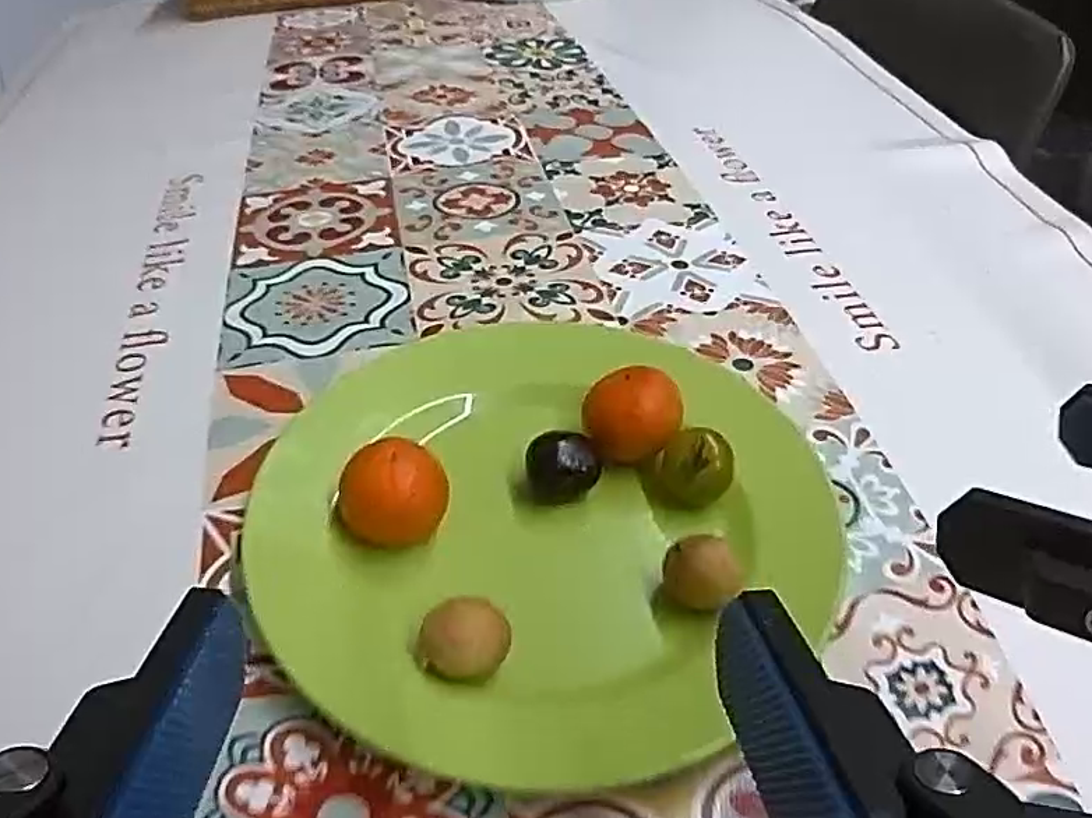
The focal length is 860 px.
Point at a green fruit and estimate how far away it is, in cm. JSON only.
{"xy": [687, 476], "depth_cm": 31.0}
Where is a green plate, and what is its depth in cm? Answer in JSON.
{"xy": [602, 697], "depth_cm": 25.7}
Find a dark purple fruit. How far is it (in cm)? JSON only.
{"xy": [563, 464], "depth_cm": 31.6}
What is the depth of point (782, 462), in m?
0.320
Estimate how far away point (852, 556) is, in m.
0.307
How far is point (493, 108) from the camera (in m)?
0.640
